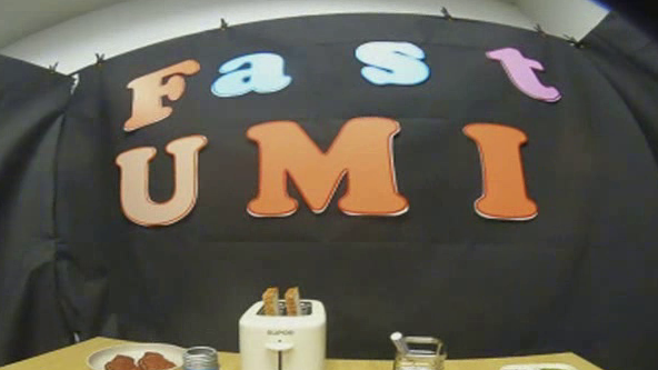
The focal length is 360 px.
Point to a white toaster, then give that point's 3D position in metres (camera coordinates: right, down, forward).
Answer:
(282, 350), at (-0.057, 0.255, 0.442)

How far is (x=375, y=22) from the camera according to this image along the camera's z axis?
0.824 m

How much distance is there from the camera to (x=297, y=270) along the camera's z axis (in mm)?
747

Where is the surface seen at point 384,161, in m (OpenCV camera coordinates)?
(0.116, -0.060, 0.766)

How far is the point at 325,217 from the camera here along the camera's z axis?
76.0 cm

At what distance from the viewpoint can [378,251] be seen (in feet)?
2.419

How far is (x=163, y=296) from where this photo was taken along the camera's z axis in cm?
77.6

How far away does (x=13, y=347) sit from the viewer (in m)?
0.573

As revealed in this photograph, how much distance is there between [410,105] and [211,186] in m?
0.491

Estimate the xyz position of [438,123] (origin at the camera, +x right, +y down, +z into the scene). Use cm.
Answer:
(24.0, -16.3, 76.7)

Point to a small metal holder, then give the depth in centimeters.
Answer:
[417,366], 46.0 centimeters

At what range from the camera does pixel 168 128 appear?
0.841 m

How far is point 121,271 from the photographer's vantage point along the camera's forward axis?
80.0 centimetres

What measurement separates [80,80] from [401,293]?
1.142 m

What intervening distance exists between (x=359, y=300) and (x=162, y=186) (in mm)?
549

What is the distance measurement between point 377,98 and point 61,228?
901mm
